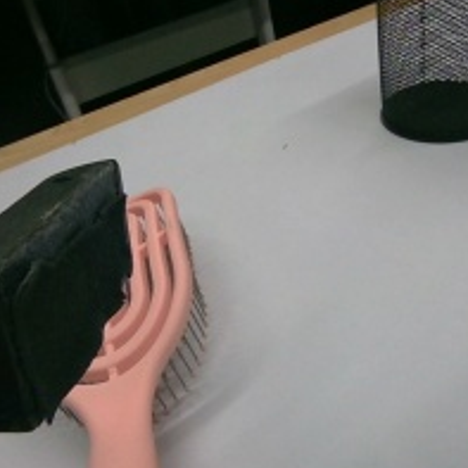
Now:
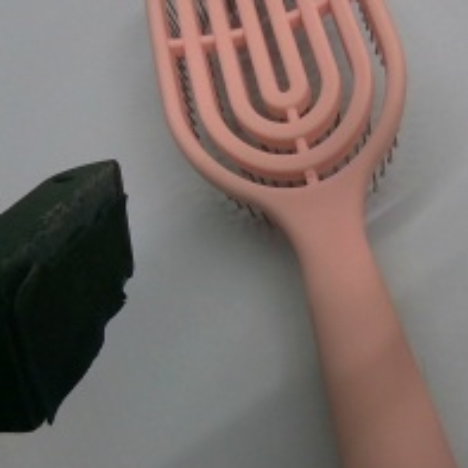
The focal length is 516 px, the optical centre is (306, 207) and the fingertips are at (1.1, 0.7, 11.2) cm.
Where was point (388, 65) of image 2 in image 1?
[174, 283]
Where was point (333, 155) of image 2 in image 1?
[131, 354]
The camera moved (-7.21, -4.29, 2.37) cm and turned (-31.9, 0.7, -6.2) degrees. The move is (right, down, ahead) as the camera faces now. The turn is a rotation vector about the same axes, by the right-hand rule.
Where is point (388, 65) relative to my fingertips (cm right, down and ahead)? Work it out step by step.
Same point in image 1: (174, 283)
Lens distortion: small
Without the rotation = (174, 283) rotated by (31.9, -0.7, 6.2) degrees = (164, -35)
Shift in x = 164 - 388 = -224 px
Pixels from centre = 164 - 306 = -142 px
Depth = (focal length · move right - pixels from centre · move ahead) / shift = (516 · (-7.21) - (-142) · 2.37) / (-224) = (-3720.36 - (-336.54)) / (-224) = -3383.82 / (-224) = 15.1 cm
Right of the camera = (x - centre x) · depth / focal length = (388 - 306) · 15.1 / 516 = 2.4 cm
Down from the camera = (y - centre y) · depth / focal length = (65 - 207) · 15.1 / 516 = -4.2 cm
Offset = (right, down, depth) - fingertips = (2.4, -4.2, 15.1) - (1.1, 0.7, 11.2) = (1.3, -4.9, 3.9) cm
If I closed now, would that point be between the fingertips? no
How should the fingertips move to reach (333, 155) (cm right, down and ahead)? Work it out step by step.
Same point in image 1: (131, 354)
Lens distortion: small
Without the rotation = (131, 354) rotated by (31.9, -0.7, 6.2) degrees = (123, 39)
Shift in x = 123 - 333 = -210 px
Pixels from centre = 123 - 306 = -183 px
Depth = (focal length · move right - pixels from centre · move ahead) / shift = (516 · (-7.21) - (-183) · 2.37) / (-210) = (-3720.36 - (-433.71)) / (-210) = -3286.65 / (-210) = 15.7 cm
Right of the camera = (x - centre x) · depth / focal length = (333 - 306) · 15.7 / 516 = 0.8 cm
Down from the camera = (y - centre y) · depth / focal length = (155 - 207) · 15.7 / 516 = -1.6 cm
Offset = (right, down, depth) - fingertips = (0.8, -1.6, 15.7) - (1.1, 0.7, 11.2) = (-0.3, -2.3, 4.5) cm
If I closed now, would that point be between the fingertips? no
